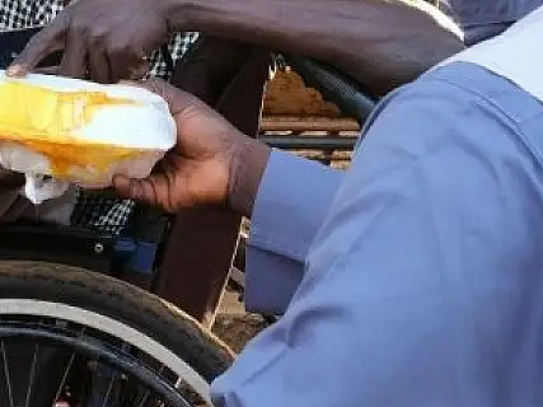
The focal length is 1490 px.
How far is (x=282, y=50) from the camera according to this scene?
2207 millimetres

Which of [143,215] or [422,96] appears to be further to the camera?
[143,215]

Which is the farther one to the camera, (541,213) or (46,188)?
(46,188)

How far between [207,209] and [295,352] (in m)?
1.10

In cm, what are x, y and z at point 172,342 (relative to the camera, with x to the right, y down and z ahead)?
(-14, 20, 210)

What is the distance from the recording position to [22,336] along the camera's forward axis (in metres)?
2.10

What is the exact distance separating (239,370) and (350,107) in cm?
111

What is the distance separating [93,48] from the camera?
2.05 metres

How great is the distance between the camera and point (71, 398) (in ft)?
7.83

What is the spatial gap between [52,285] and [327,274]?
1.02 meters

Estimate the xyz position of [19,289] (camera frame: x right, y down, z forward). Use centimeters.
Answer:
(-36, 12, 210)

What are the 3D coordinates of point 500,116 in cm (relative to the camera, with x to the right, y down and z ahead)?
(18, -7, 115)

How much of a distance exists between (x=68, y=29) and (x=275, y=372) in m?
1.02

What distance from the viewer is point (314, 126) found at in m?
4.83

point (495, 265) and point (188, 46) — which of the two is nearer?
point (495, 265)

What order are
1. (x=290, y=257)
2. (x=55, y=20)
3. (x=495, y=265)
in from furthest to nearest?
(x=55, y=20)
(x=290, y=257)
(x=495, y=265)

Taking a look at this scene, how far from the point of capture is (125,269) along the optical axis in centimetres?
231

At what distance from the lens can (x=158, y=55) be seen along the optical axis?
2479mm

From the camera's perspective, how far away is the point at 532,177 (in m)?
1.13

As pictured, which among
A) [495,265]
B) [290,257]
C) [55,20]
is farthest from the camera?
[55,20]

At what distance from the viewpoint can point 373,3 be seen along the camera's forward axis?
7.49ft

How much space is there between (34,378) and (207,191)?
581mm

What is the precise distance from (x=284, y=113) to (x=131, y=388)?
269cm
